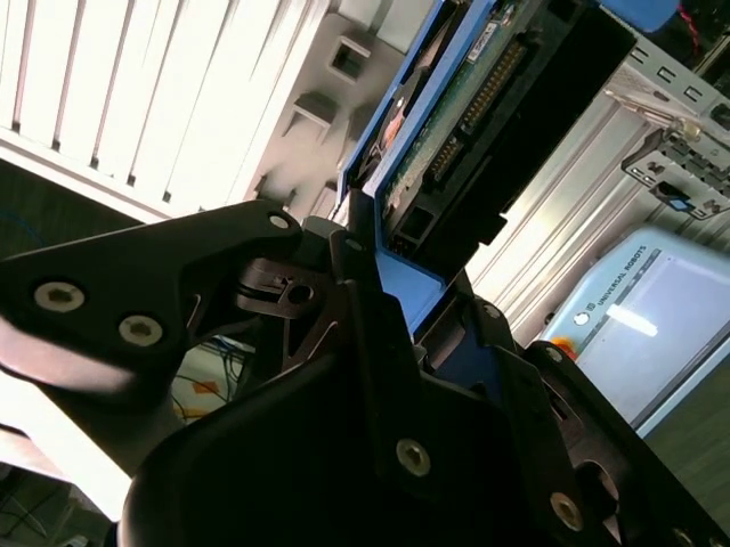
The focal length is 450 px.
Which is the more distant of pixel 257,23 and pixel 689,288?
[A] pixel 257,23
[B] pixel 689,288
B
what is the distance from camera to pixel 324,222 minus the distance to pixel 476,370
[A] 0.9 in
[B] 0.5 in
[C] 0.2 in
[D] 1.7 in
A
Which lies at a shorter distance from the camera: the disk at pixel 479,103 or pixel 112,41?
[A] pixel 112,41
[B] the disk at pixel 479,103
B
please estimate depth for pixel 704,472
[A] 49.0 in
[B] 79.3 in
B
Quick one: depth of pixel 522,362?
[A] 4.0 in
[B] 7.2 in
A
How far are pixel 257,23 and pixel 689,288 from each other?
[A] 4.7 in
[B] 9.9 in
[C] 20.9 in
C
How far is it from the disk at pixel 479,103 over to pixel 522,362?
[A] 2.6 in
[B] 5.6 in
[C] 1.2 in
A
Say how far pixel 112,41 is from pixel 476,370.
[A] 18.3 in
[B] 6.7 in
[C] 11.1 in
A
